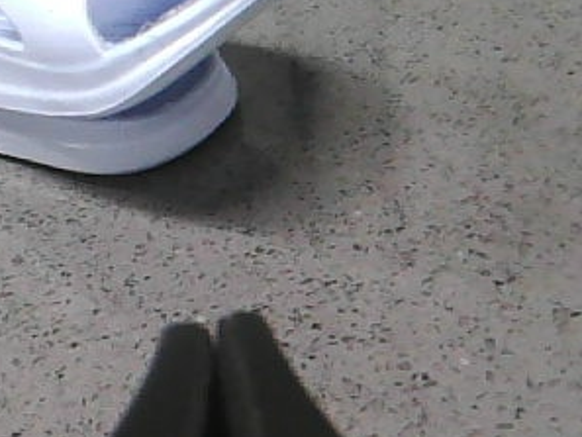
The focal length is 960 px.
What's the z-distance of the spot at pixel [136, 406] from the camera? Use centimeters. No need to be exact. ~9 cm.
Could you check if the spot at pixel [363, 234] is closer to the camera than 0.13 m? No.
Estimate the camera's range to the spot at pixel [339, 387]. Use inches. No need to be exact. ~11 in.
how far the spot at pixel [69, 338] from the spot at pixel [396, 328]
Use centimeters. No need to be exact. ~10 cm.
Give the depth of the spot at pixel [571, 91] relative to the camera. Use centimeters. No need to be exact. ~35 cm.
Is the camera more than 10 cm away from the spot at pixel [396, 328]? Yes.
